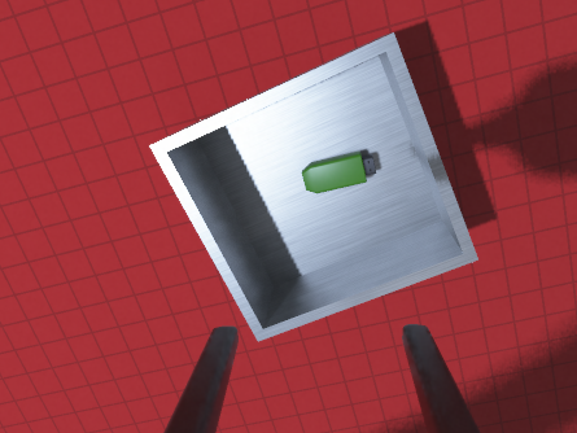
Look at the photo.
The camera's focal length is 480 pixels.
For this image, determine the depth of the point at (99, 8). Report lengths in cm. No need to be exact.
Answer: roughly 28 cm
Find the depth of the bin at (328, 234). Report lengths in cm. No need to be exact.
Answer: roughly 31 cm
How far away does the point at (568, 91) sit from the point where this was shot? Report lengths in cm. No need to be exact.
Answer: roughly 27 cm
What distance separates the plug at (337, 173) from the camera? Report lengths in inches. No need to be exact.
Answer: roughly 11 in
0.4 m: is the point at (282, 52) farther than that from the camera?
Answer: no
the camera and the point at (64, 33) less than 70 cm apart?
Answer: yes
